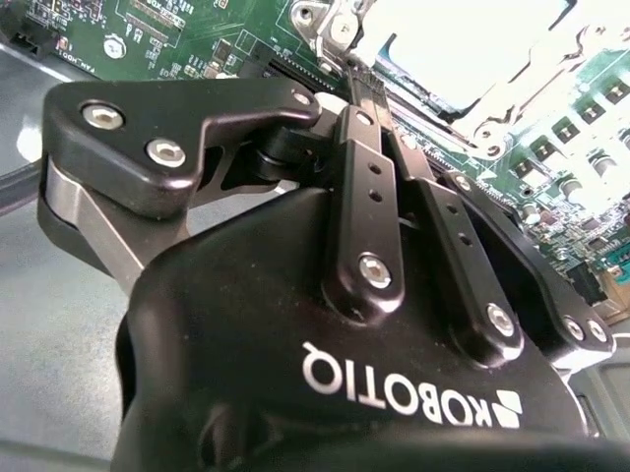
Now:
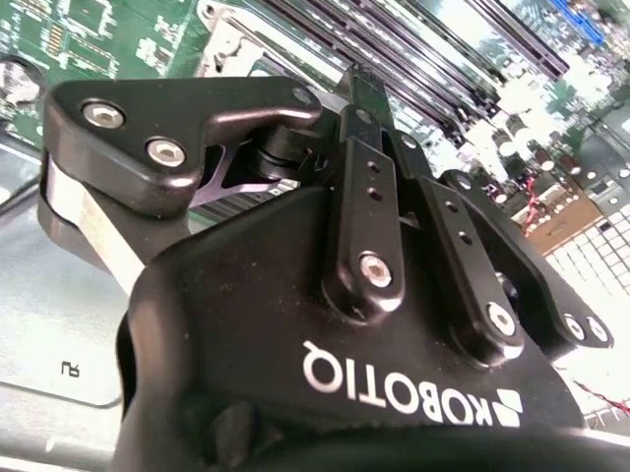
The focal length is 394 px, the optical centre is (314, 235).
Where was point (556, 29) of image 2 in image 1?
out of view
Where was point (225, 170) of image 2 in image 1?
on the gripper
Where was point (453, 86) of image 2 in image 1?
out of view
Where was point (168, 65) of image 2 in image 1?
out of view
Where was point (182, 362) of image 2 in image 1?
on the gripper
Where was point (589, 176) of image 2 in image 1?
out of view
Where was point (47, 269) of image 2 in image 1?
hidden
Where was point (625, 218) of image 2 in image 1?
out of view
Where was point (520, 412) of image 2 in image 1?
on the gripper
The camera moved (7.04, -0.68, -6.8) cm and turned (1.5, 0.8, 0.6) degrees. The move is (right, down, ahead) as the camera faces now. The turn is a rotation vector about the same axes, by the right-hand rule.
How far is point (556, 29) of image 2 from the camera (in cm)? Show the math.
Match in image 1: out of view, so can't triangulate
Depth by eye ~ 17.1 cm
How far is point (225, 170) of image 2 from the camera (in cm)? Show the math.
Match in image 1: it moves with the camera, so can't triangulate
Depth by eye ~ 10.0 cm
